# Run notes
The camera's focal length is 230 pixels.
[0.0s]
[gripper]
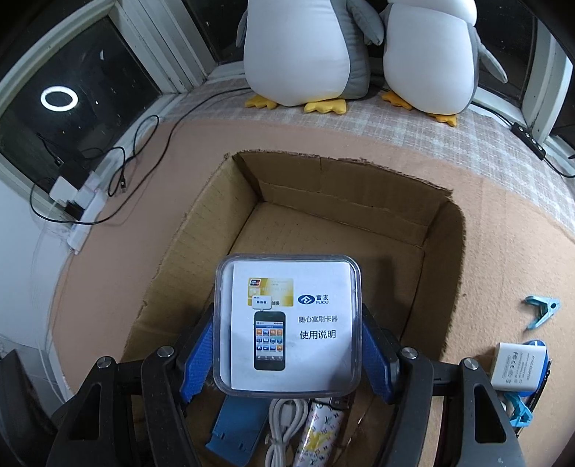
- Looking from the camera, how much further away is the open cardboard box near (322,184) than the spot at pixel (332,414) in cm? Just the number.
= 5.2
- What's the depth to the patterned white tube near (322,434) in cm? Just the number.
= 10.2
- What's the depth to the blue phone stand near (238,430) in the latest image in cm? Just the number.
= 11.8
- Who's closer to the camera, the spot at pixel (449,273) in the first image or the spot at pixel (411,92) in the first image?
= spot at pixel (449,273) in the first image
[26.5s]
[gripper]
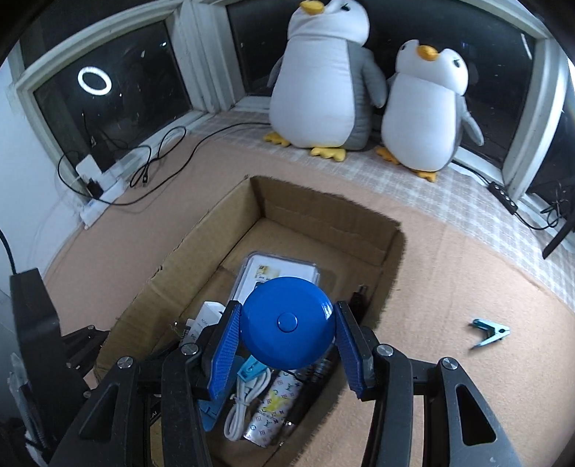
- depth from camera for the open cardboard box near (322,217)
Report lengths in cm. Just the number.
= 22.3
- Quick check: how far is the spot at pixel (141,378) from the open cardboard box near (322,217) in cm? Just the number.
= 20.0
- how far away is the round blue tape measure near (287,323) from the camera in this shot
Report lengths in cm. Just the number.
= 10.5
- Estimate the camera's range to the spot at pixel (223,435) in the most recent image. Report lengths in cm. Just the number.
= 13.2
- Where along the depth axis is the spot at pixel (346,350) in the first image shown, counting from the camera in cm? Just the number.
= 8.8
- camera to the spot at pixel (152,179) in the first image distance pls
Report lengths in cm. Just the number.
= 29.9
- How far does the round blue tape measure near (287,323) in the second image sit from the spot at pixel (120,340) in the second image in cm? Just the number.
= 16.6
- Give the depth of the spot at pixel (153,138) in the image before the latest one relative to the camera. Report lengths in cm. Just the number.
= 37.2
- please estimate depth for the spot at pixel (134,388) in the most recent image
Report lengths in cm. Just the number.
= 4.9
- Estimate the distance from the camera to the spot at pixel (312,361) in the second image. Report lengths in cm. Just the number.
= 10.0
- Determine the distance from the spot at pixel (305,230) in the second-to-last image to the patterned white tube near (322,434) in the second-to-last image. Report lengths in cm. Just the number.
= 15.6
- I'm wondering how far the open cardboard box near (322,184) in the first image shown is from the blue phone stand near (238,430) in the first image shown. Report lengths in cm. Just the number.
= 19.5
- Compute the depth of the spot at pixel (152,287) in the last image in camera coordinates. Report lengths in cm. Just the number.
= 17.2
